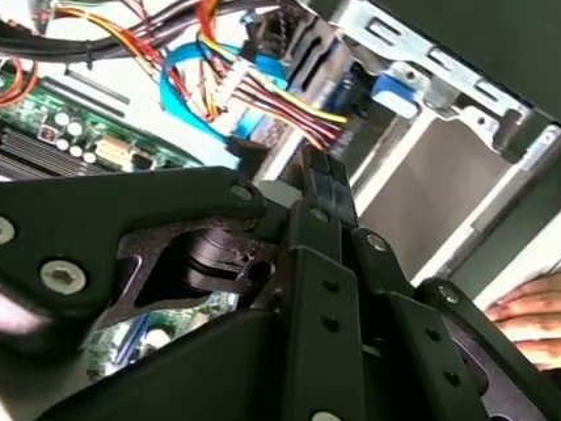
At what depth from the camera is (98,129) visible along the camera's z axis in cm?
33.7

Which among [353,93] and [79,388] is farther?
[353,93]

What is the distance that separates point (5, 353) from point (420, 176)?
0.266 meters

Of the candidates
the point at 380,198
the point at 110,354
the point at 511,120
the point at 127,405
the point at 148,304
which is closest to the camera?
the point at 127,405

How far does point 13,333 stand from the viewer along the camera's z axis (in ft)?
0.220

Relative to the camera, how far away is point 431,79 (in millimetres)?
197

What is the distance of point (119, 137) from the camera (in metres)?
0.342

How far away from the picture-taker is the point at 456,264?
22.0 centimetres

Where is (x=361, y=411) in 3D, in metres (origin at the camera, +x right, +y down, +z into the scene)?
(0.011, 0.027, 0.070)

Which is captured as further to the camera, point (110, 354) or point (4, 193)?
point (110, 354)

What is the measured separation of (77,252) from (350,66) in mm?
149

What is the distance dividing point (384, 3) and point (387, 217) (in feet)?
0.583

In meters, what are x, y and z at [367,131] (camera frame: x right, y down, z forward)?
(0.034, -0.031, 0.205)

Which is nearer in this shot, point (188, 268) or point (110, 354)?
point (188, 268)

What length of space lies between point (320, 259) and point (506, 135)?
0.130m

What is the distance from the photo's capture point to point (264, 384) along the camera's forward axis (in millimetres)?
77

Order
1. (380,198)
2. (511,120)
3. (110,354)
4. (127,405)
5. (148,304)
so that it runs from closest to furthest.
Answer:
(127,405) → (148,304) → (511,120) → (380,198) → (110,354)

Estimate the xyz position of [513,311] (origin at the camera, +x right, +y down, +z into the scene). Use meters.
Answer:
(0.203, 0.088, 0.448)

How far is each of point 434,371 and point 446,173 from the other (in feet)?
0.688

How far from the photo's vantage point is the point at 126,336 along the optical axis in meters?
0.437

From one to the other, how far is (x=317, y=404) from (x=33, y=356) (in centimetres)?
3.8

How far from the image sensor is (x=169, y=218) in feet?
0.311

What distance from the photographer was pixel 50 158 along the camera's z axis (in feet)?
1.112
